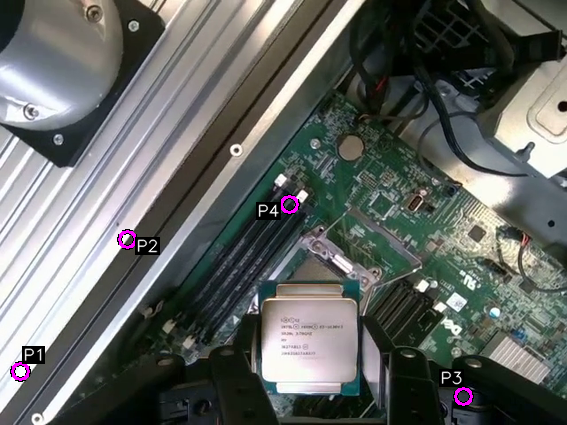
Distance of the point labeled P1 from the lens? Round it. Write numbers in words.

Thirty-three centimetres

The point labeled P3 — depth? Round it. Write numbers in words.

Nine centimetres

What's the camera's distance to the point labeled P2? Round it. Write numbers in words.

Fourteen centimetres

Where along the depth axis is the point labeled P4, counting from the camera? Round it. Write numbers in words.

Twenty-eight centimetres

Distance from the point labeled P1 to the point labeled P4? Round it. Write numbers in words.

Thirty-one centimetres

